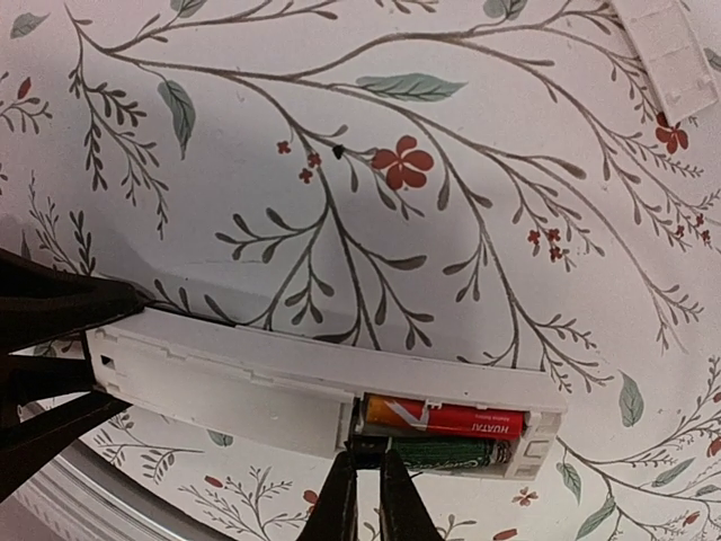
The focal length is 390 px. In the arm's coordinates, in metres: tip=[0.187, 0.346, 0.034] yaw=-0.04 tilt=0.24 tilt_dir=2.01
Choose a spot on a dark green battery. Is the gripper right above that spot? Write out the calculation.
Dark green battery: at (473, 454)
Spot straight below the gripper: (368, 460)
Error right in the image: about 0.029 m
Error up in the image: about -0.002 m
Image right, in the arm's axes = (cos(yaw), sin(yaw)) = (cos(-0.04), sin(-0.04)) = (0.999, -0.040)
Image up, in the arm's axes = (-sin(yaw), cos(yaw)) = (0.040, 0.999)
Move = error right * image right + error up * image up = 0.029 * (0.999, -0.040) + (-0.002) * (0.040, 0.999) = (0.029, -0.003) m
Goal = tip + move = (0.187, 0.346) + (0.029, -0.003) = (0.216, 0.343) m
Distance to move = sqrt(0.029^2 + (-0.003)^2) = 0.029 m
Lined up (within 0.02 m)? 0.029 >= 0.02, so no
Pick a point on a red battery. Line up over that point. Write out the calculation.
Red battery: at (450, 416)
Spot straight below the gripper: (368, 460)
Error right in the image: about 0.021 m
Error up in the image: about 0.012 m
Image right, in the arm's axes = (cos(yaw), sin(yaw)) = (cos(-0.04), sin(-0.04)) = (0.999, -0.040)
Image up, in the arm's axes = (-sin(yaw), cos(yaw)) = (0.040, 0.999)
Move = error right * image right + error up * image up = 0.021 * (0.999, -0.040) + 0.012 * (0.040, 0.999) = (0.021, 0.011) m
Goal = tip + move = (0.187, 0.346) + (0.021, 0.011) = (0.208, 0.357) m
Distance to move = sqrt(0.021^2 + 0.011^2) = 0.024 m
Already lined up (within 0.02 m)? 0.024 >= 0.02, so no
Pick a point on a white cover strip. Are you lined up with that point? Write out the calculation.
White cover strip: at (669, 58)
Spot straight below the gripper: (368, 460)
Error right in the image: about 0.095 m
Error up in the image: about 0.116 m
Image right, in the arm's axes = (cos(yaw), sin(yaw)) = (cos(-0.04), sin(-0.04)) = (0.999, -0.040)
Image up, in the arm's axes = (-sin(yaw), cos(yaw)) = (0.040, 0.999)
Move = error right * image right + error up * image up = 0.095 * (0.999, -0.040) + 0.116 * (0.040, 0.999) = (0.100, 0.112) m
Goal = tip + move = (0.187, 0.346) + (0.100, 0.112) = (0.287, 0.458) m
Distance to move = sqrt(0.100^2 + 0.112^2) = 0.150 m
Lined up (within 0.02 m)? 0.150 >= 0.02, so no
